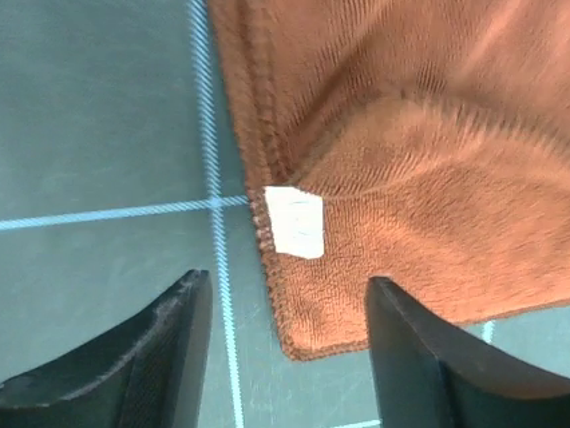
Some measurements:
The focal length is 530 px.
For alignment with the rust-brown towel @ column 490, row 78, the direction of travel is right.
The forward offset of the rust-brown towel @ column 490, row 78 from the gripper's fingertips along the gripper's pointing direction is 0.057 m.
